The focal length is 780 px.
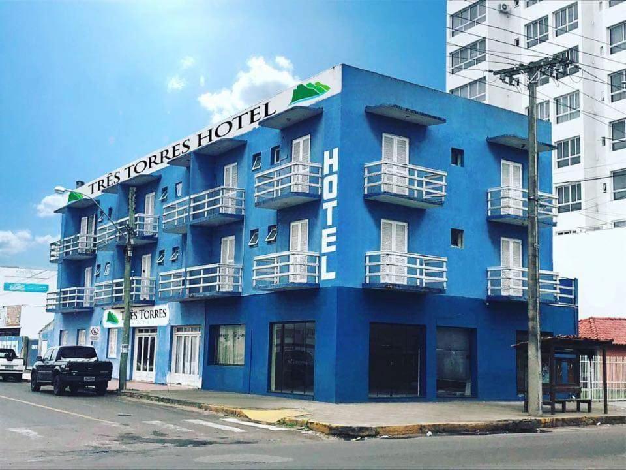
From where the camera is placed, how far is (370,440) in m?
16.4

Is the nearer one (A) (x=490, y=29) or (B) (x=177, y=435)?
(B) (x=177, y=435)

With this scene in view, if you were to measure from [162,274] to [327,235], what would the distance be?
1090 cm

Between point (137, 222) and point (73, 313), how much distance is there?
11.3 meters

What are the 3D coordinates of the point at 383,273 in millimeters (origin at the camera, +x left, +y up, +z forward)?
(-2264, -1221, 24969)

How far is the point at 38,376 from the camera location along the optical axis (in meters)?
30.1

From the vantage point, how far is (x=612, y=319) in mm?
38219

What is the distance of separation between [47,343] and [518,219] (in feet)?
108

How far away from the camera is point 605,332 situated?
124 ft

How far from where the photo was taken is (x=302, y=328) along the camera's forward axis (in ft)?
88.0

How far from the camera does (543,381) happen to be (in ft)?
78.2

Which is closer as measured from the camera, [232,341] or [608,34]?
[232,341]

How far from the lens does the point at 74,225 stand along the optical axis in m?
46.8

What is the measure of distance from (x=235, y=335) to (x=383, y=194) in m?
9.11

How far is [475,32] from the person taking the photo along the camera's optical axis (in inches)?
2527

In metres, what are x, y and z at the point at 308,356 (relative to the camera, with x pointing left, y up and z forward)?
(0.17, -4.09, 26.41)

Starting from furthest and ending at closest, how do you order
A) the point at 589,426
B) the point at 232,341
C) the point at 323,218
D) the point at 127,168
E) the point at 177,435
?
the point at 127,168 > the point at 232,341 > the point at 323,218 > the point at 589,426 > the point at 177,435

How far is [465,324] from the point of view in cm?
2823

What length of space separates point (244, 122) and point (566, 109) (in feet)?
107

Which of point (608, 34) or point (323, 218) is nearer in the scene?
point (323, 218)

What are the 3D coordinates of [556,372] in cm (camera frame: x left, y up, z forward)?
(-750, -423, 2403)

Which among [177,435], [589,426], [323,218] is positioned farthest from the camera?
[323,218]

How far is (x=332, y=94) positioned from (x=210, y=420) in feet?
39.7
